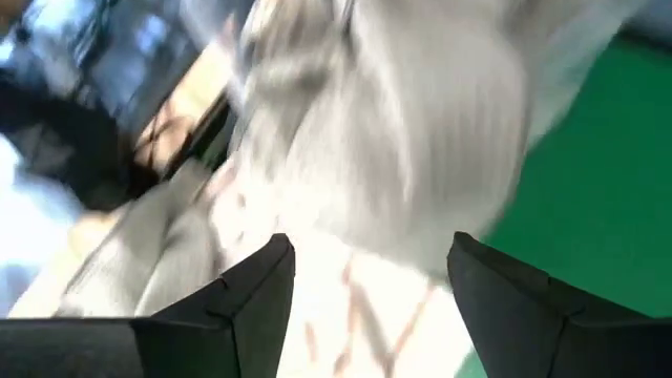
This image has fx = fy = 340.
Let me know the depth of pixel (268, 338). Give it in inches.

That's 3.1 in.

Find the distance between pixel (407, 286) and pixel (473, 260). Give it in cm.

Estimated: 17.8 cm.

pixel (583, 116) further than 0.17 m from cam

yes

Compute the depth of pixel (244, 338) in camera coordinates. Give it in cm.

Depth: 6.4 cm.

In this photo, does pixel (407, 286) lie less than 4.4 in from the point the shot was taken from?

no

